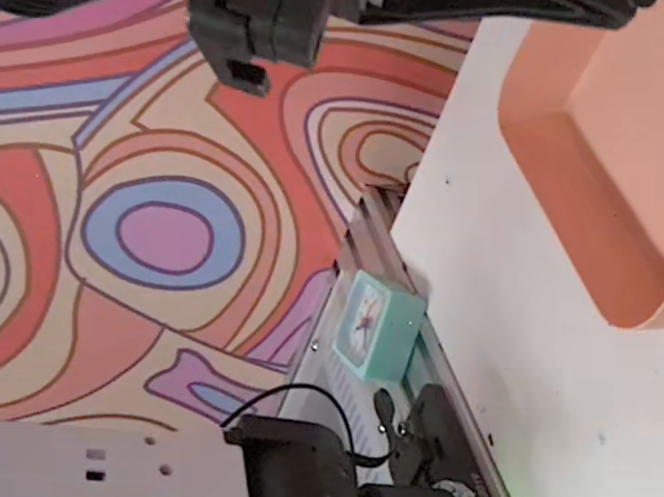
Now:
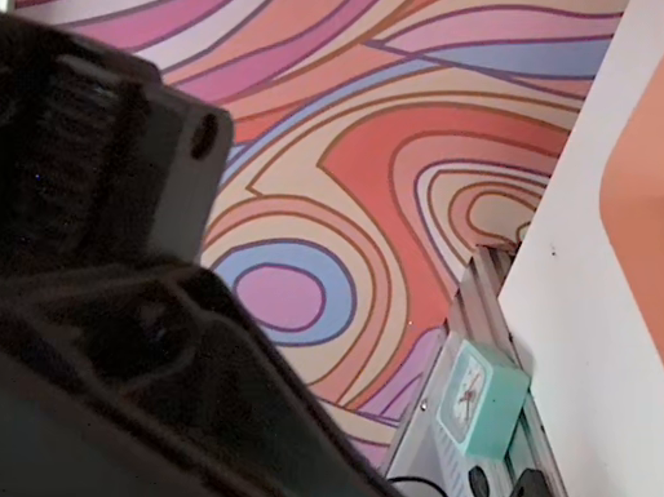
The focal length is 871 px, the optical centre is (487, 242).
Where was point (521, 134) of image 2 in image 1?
[410, 74]
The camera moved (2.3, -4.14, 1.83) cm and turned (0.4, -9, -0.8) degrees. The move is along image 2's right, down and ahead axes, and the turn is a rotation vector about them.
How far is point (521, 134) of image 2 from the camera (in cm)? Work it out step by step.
In image 1: (410, 74)
Lens distortion: small, but non-square pixels can throw off triangulation
Estimated depth ≈ 66.7 cm
